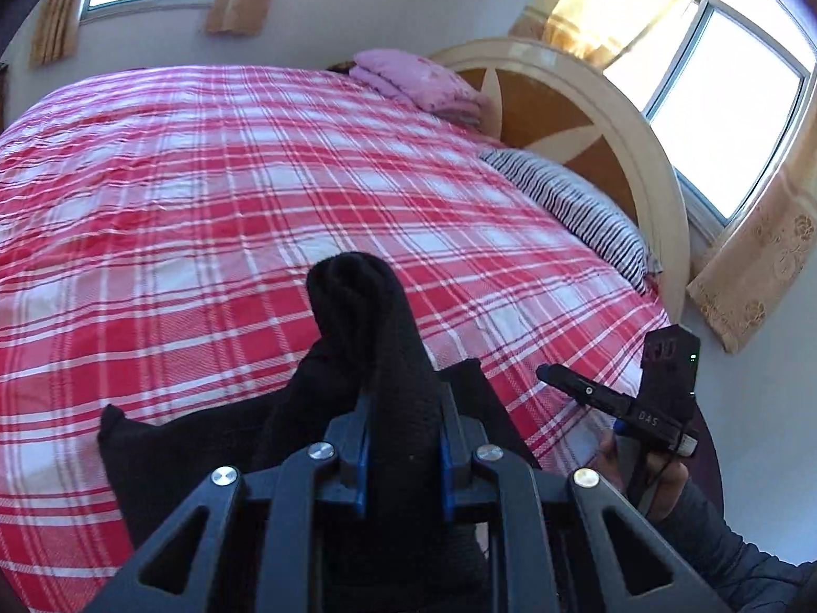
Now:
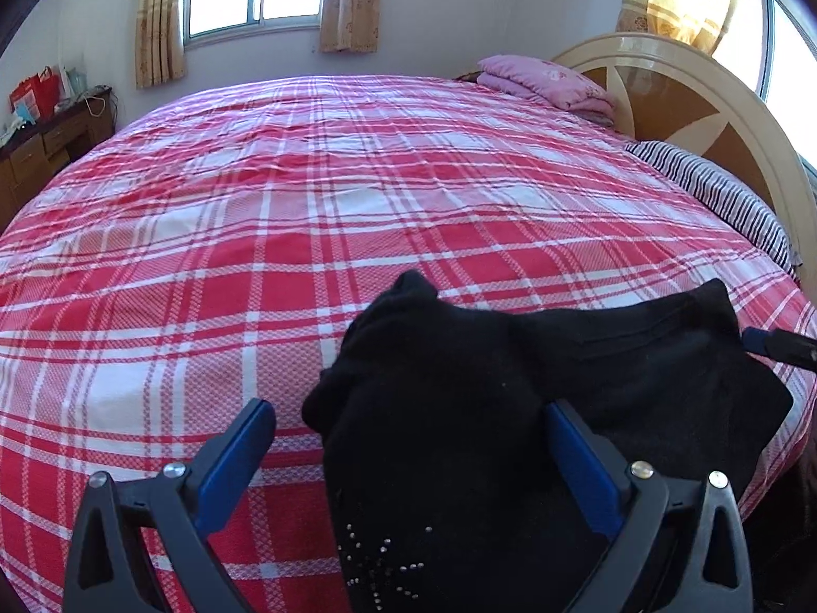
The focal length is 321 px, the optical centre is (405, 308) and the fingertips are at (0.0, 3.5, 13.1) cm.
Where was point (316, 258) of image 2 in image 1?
[140, 344]
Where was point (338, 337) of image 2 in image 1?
[157, 419]
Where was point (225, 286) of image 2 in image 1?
[83, 376]
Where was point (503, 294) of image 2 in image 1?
[268, 371]
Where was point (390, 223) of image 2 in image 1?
[193, 300]
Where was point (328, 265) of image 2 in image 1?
[148, 349]
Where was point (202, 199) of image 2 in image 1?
[59, 273]
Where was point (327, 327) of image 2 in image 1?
[149, 410]
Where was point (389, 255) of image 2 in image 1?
[190, 337]
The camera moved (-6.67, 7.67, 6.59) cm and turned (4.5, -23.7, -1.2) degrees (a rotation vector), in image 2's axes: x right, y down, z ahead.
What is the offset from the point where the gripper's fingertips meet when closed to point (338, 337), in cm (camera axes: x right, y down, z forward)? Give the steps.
Match in image 1: (157, 419)
Lens distortion: too large to triangulate
Estimated depth ≈ 15.7 cm
Right of the camera = (x - centre x) * depth / focal length = (338 - 405) * 15.7 / 321 = -3.3 cm
Down from the camera = (y - centre y) * depth / focal length = (337 - 308) * 15.7 / 321 = 1.4 cm
Offset = (right, down, depth) - fingertips = (-3.3, 1.4, 15.7) - (0.0, 3.5, 13.1) = (-3.3, -2.1, 2.6) cm
If I closed now, would that point be between the fingertips? no
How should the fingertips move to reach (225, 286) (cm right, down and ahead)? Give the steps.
Match in image 1: (83, 376)
Lens distortion: too large to triangulate
Estimated depth ≈ 17.0 cm
Right of the camera ≈ -10.8 cm
Down from the camera ≈ -1.4 cm
Offset = (right, down, depth) - fingertips = (-10.8, -1.4, 17.0) - (0.0, 3.5, 13.1) = (-10.8, -4.9, 3.9) cm
If I closed now, would that point be between the fingertips? no
